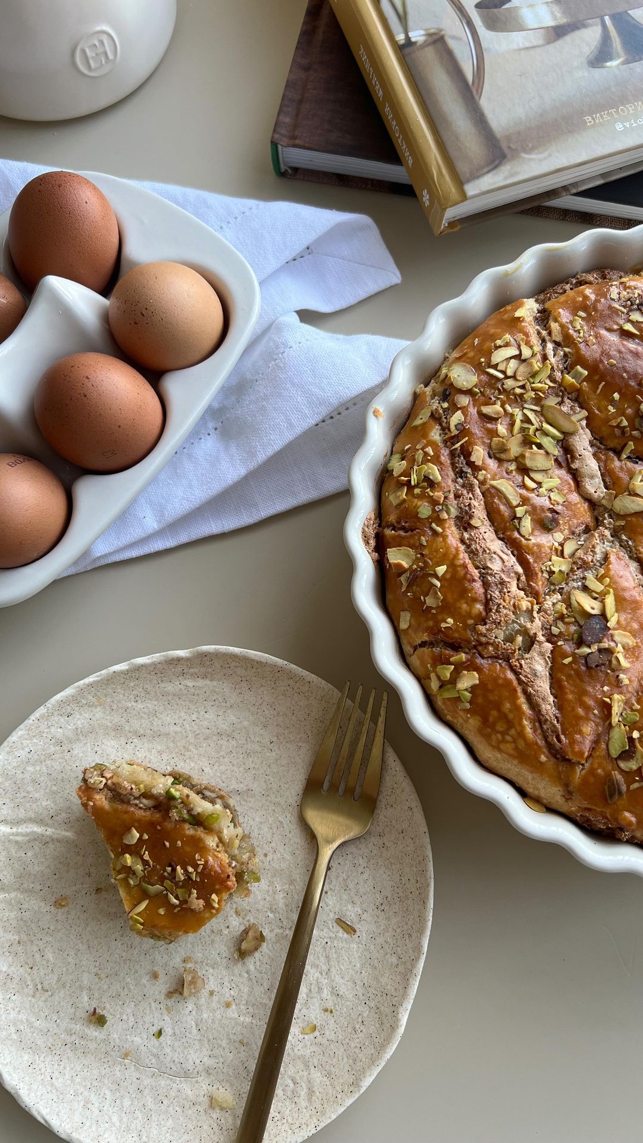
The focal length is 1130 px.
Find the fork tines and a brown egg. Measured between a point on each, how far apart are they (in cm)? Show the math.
Fork tines: pixel (351, 766), depth ≈ 41.7 cm
Brown egg: pixel (97, 412), depth ≈ 40.4 cm
Difference across the image ≈ 15.7 cm
Depth difference = 41.7 - 40.4 = 1.3 cm
Distance = √(difference across the image² + depth difference²) = √(15.7² + 1.3²) = 15.8 cm
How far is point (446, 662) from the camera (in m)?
0.378
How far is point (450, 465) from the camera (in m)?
0.392
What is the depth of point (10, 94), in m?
0.468
